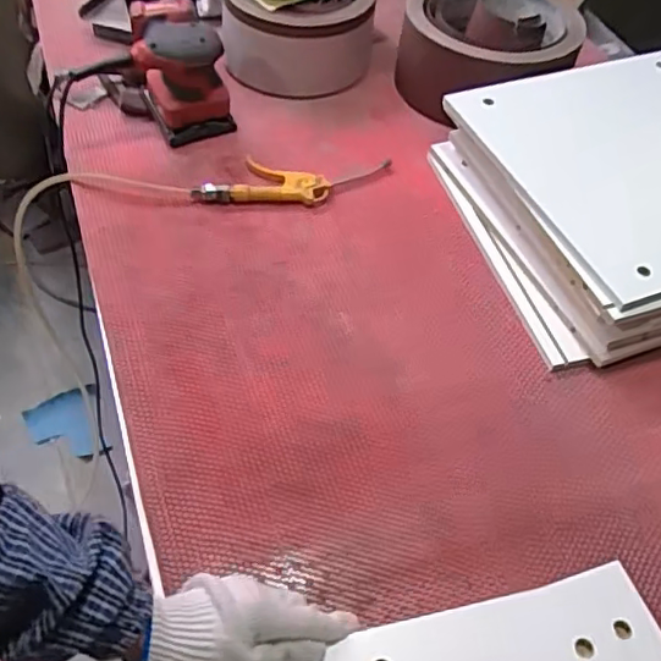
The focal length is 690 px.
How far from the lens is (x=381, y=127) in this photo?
1039 millimetres

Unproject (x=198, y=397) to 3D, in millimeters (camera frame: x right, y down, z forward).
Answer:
(-138, 70, 713)

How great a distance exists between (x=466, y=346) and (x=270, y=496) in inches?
11.12

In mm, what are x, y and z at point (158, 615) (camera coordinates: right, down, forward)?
(-118, 194, 462)

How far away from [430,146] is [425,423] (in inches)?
17.79

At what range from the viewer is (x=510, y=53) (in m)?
0.966

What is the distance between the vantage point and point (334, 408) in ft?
2.326

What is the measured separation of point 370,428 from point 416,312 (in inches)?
6.98

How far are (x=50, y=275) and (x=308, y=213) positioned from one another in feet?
3.771

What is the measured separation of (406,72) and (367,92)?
0.227ft

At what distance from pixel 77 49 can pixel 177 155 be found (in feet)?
1.108

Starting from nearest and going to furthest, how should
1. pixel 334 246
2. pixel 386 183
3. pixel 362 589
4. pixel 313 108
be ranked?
pixel 362 589
pixel 334 246
pixel 386 183
pixel 313 108

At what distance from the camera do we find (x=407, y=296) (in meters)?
0.823

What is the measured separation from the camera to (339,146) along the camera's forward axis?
3.334 ft

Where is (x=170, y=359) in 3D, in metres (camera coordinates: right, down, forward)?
(-0.174, 0.032, 0.741)

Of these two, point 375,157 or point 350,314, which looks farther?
point 375,157

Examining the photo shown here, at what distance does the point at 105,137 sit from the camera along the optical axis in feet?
3.151

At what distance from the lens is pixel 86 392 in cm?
150.6

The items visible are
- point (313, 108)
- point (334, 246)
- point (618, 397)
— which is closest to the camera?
point (618, 397)

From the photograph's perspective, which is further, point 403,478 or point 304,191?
point 304,191

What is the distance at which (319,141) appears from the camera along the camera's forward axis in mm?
1022

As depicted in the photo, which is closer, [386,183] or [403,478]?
[403,478]

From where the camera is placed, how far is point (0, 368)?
1590 millimetres
